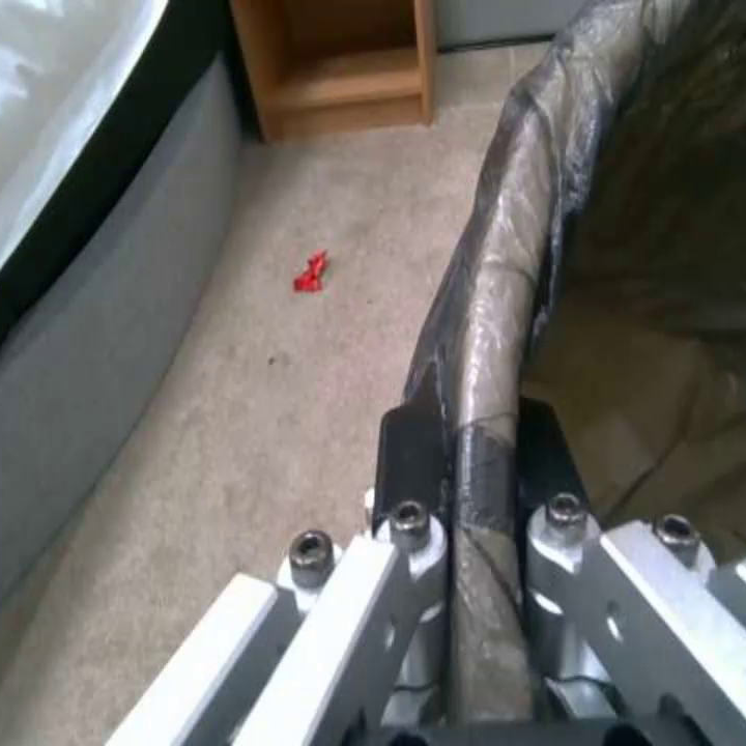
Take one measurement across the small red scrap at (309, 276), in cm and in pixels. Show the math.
Physical span ≈ 6.2 cm
Edges: (306, 291), (314, 254)
Span in the image = √((314 − 306)² + (291 − 254)²) = 38 px
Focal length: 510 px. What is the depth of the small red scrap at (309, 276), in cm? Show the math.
Distance from the camera = focal length × physical span / span in the image = 510 × 6.2 / 38 = 83.2 cm
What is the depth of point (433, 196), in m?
0.954
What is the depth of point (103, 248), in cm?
62.6
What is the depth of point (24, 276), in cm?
52.1
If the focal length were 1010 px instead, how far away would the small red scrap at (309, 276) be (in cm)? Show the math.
Distance from the camera = focal length × physical span / span in the image = 1010 × 6.2 / 38 = 164.8 cm
